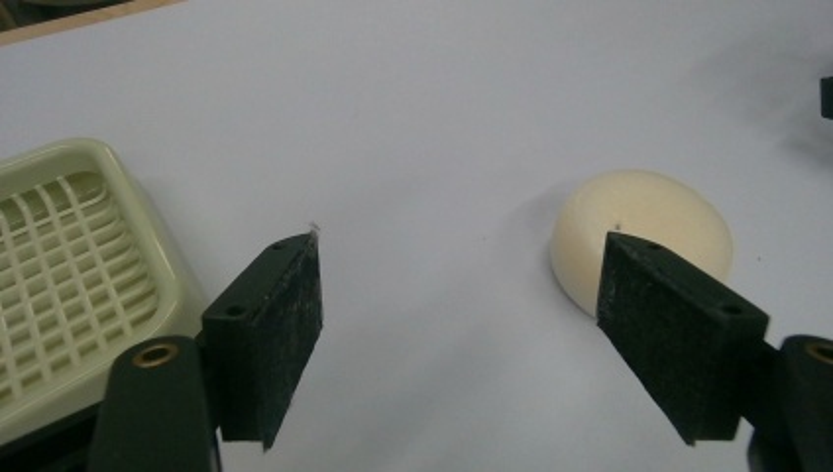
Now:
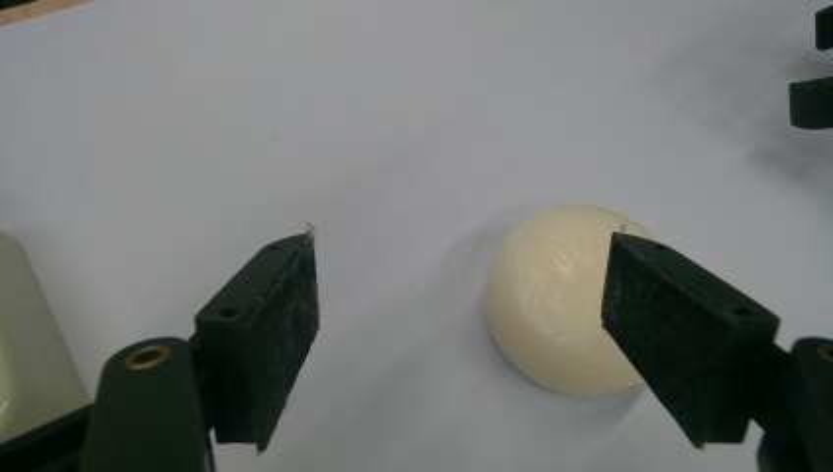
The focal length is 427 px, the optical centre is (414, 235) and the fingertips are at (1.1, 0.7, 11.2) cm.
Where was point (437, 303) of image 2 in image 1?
[506, 254]
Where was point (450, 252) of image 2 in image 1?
[516, 214]
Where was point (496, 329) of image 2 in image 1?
[560, 274]
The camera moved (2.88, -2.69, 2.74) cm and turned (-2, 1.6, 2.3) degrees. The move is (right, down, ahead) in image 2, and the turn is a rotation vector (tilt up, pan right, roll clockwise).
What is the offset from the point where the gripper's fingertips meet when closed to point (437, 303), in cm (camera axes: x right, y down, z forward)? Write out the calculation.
Match in image 1: (506, 254)
Lens distortion: small
With the camera's turn undone = (506, 254) rotated by (2, -1.6, -2.3) degrees = (494, 236)
Shift in y = 236 - 303 = -67 px
Pixels from centre = 236 - 235 = 1 px
Depth = (focal length × move down - pixels from centre × move ahead) / shift = (427 × (-2.69) - 1 × 2.74) / (-67) = (-1148.63 - 2.74) / (-67) = -1151.37 / (-67) = 17.2 cm
Right of the camera = (x - centre x) × depth / focal length = (437 - 414) × 17.2 / 427 = 0.9 cm
Down from the camera = (y - centre y) × depth / focal length = (303 - 235) × 17.2 / 427 = 2.7 cm
From the fingertips = (right, down, depth) - fingertips = (0.9, 2.7, 17.2) - (1.1, 0.7, 11.2) = (-0.2, 2.0, 6.0) cm
Between the fingers? no
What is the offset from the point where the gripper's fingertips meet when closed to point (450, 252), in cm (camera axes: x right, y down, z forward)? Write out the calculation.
Match in image 1: (516, 214)
Lens distortion: small
With the camera's turn undone = (516, 214) rotated by (2, -1.6, -2.3) degrees = (502, 195)
Shift in y = 195 - 252 = -57 px
Pixels from centre = 195 - 235 = -40 px
Depth = (focal length × move down - pixels from centre × move ahead) / shift = (427 × (-2.69) - (-40) × 2.74) / (-57) = (-1148.63 - (-109.6)) / (-57) = -1039.03 / (-57) = 18.2 cm
Right of the camera = (x - centre x) × depth / focal length = (450 - 414) × 18.2 / 427 = 1.5 cm
Down from the camera = (y - centre y) × depth / focal length = (252 - 235) × 18.2 / 427 = 0.7 cm
From the fingertips = (right, down, depth) - fingertips = (1.5, 0.7, 18.2) - (1.1, 0.7, 11.2) = (0.4, 0.0, 7.0) cm
Between the fingers? no
